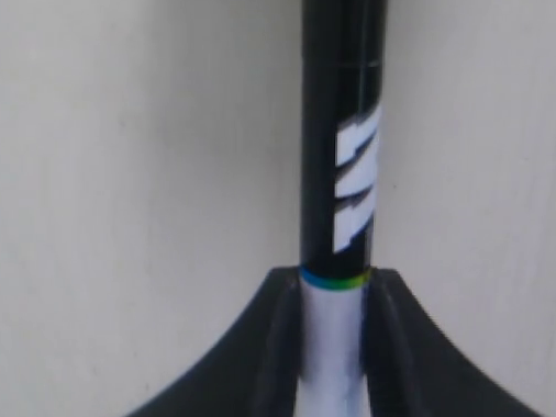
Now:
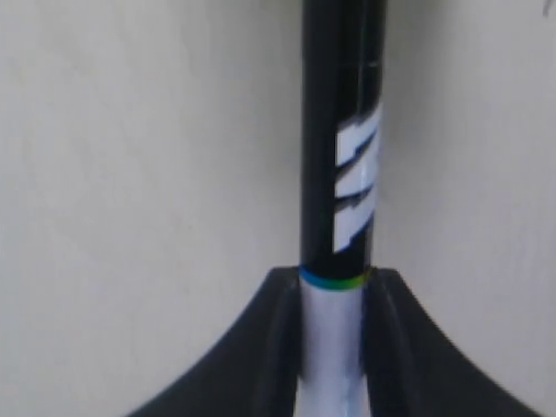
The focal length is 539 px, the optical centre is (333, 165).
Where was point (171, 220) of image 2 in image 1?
[101, 19]
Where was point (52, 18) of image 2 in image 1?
out of view
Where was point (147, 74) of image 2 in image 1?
out of view
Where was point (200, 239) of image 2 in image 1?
[138, 49]
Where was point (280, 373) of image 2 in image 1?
on the gripper
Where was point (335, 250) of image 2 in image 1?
moved
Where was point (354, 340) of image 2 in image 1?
moved
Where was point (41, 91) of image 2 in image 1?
out of view
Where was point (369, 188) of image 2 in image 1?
moved
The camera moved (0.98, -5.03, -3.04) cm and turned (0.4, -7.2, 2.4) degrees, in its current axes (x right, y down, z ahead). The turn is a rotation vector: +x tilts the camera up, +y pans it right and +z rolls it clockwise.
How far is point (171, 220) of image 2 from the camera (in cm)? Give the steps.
Match in image 1: (101, 19)
Lens distortion: small
Without the rotation = (101, 19) rotated by (-0.4, 7.2, -2.4) degrees = (172, 37)
Disparity in y = 37 - 220 = -183 px
Pixels from centre = 37 - 165 = -128 px
Depth = (focal length × move down - pixels from centre × move ahead) / disparity = (539 × (-5.03) - (-128) × (-3.04)) / (-183) = (-2711.17 - 389.12) / (-183) = -3100.29 / (-183) = 16.9 cm
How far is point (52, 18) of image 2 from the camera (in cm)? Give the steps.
Match in image 1: out of view, so can't triangulate
Depth ≈ 15.4 cm
